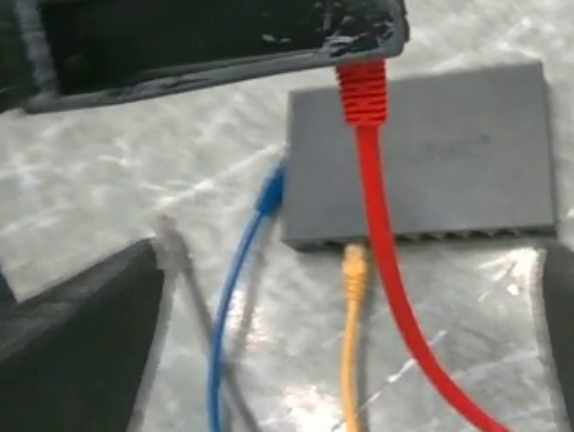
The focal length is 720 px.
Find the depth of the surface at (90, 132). approximately 552 millimeters
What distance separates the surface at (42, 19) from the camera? approximately 156 millimeters
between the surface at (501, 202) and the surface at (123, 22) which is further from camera the surface at (501, 202)
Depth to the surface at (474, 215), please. approximately 391 millimeters
